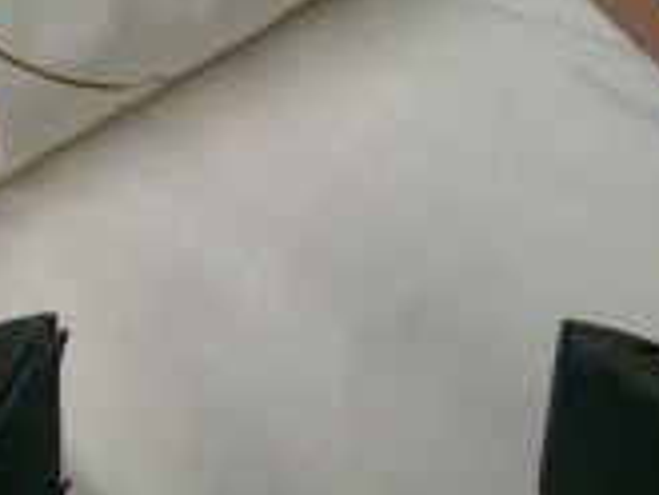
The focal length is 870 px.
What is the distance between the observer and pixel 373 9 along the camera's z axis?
234mm

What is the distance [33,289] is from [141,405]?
40 mm

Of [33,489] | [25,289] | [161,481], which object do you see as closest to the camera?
[33,489]

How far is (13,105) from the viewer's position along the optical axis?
0.593 ft

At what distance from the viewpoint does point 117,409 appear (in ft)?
0.545

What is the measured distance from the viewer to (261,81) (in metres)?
0.220

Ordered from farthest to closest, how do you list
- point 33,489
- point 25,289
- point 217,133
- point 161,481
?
point 217,133 → point 25,289 → point 161,481 → point 33,489

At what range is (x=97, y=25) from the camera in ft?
0.603

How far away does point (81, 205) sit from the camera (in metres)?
0.198

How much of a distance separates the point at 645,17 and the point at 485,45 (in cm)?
3.9

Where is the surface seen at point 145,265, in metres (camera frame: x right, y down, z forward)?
(-0.040, 0.004, 0.187)

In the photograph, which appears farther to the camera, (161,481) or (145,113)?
(145,113)

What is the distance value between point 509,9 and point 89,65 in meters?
0.108

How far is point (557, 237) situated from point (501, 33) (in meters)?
0.064

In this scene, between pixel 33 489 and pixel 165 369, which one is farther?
pixel 165 369

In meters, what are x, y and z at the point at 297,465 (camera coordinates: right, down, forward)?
(-0.006, 0.040, 0.158)

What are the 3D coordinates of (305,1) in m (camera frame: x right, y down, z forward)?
(-0.007, -0.065, 0.237)

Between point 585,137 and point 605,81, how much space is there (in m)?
0.019

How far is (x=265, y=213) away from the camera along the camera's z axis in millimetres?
195

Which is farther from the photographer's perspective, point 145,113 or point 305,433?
point 145,113

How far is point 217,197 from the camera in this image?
19.8 cm

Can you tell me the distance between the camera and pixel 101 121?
0.704 ft
